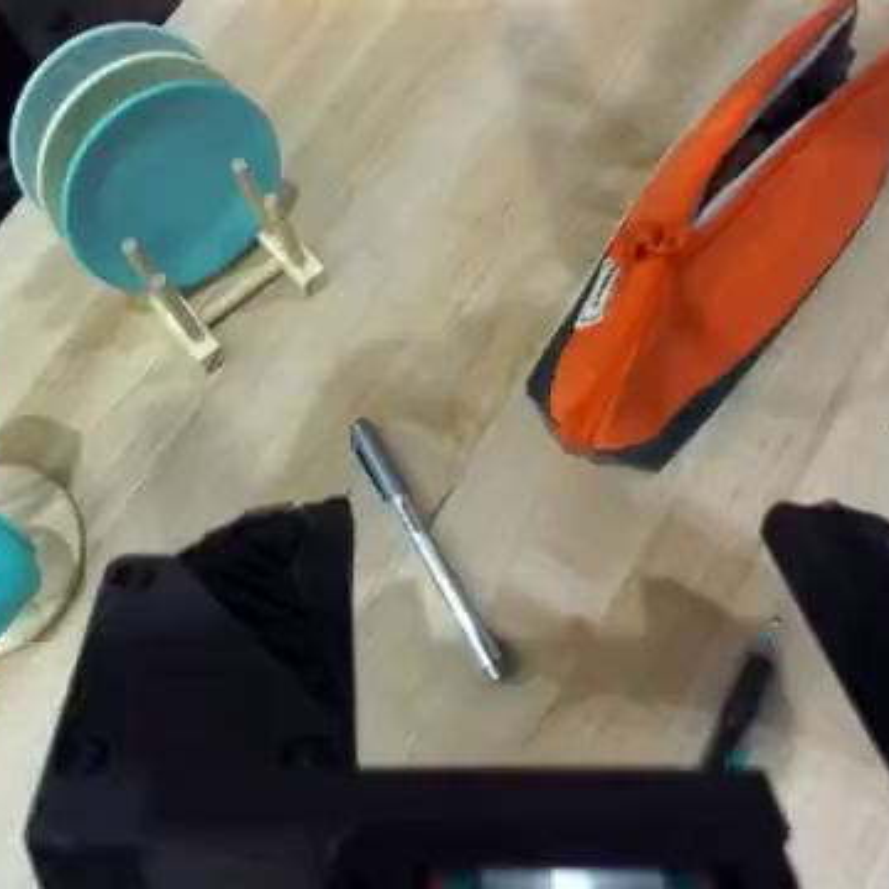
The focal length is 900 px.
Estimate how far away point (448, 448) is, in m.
0.44
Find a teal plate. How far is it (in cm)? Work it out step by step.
Pixel: (151, 193)
Edges: (88, 269), (253, 105)
Size in the image = sqrt((253 - 88)^2 + (269 - 105)^2) = 233 px
True size: about 11.1 cm
Depth = focal length * true size / size in the image = 900 * 11.1 / 233 = 42.9 cm
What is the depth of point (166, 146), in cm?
41.9
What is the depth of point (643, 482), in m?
0.42
